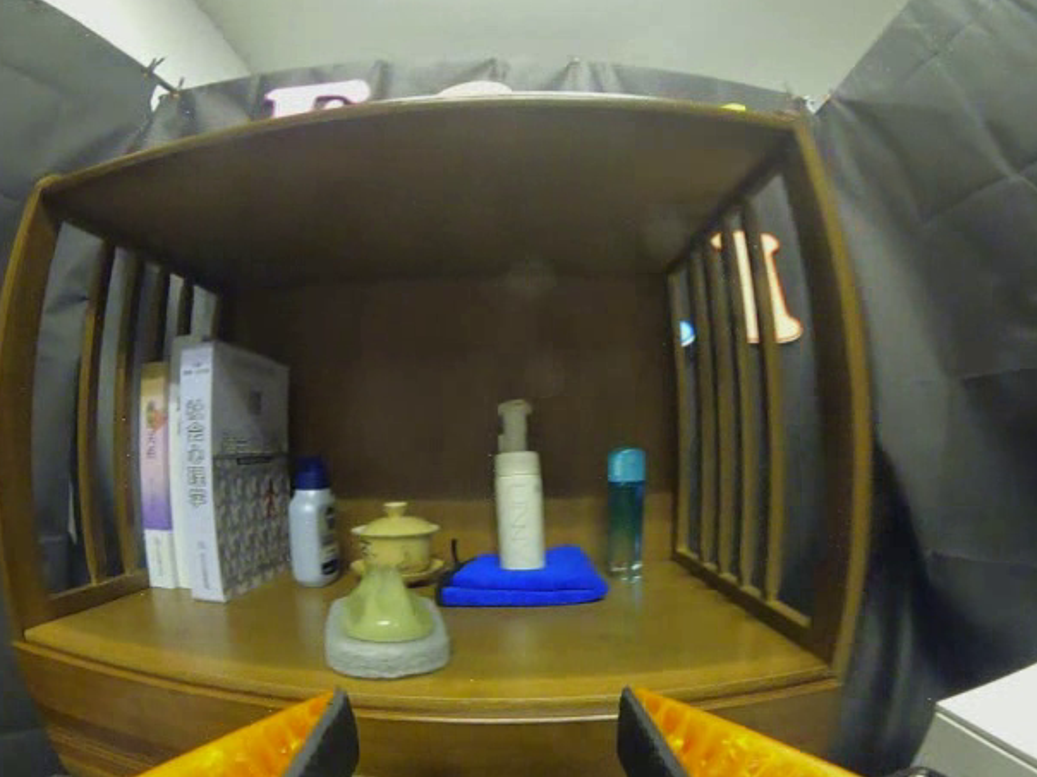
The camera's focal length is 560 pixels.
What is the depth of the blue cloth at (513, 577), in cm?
52.6
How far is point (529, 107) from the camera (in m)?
0.291
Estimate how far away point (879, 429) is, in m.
0.922
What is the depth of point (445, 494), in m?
0.732
